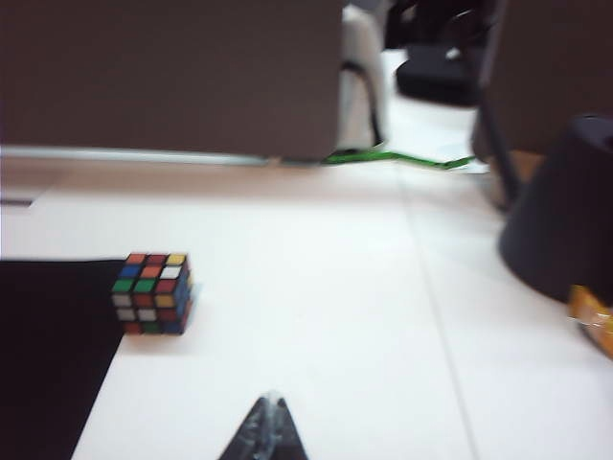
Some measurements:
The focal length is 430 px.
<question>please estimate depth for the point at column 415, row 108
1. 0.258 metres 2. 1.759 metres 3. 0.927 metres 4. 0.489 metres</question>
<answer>3</answer>
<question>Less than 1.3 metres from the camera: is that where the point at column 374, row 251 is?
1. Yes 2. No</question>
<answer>1</answer>
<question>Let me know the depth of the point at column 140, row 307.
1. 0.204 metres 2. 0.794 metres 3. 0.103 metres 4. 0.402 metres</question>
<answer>4</answer>
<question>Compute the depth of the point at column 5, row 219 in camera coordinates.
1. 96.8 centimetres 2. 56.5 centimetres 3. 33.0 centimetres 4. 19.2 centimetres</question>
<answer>2</answer>
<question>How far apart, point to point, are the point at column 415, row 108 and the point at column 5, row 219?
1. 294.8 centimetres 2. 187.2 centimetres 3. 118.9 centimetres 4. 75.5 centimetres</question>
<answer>4</answer>
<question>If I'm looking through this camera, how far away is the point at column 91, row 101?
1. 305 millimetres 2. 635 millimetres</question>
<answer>2</answer>
